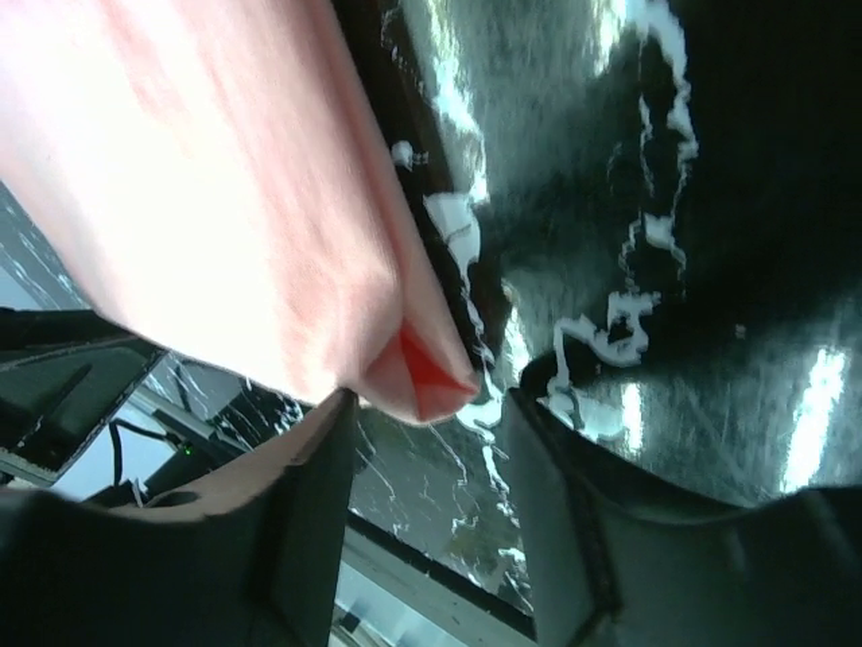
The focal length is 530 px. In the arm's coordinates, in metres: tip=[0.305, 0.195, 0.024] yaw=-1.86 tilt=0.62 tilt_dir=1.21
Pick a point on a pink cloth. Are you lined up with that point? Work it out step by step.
Pink cloth: at (195, 155)
Going straight down, the gripper lands at: (430, 397)
Offset right in the image ≈ -0.071 m
Offset up in the image ≈ 0.055 m
Image right, in the arm's axes = (cos(yaw), sin(yaw)) = (cos(-1.86), sin(-1.86)) = (-0.285, -0.958)
Image up, in the arm's axes = (-sin(yaw), cos(yaw)) = (0.958, -0.285)
Move = offset right × image right + offset up × image up = -0.071 × (-0.285, -0.958) + 0.055 × (0.958, -0.285) = (0.073, 0.052) m
Target = tip + move = (0.305, 0.195) + (0.073, 0.052) = (0.378, 0.247) m
Distance to move = √(0.073² + 0.052²) = 0.090 m
Lined up (within 0.02 m)? 0.090 ≥ 0.02, so no
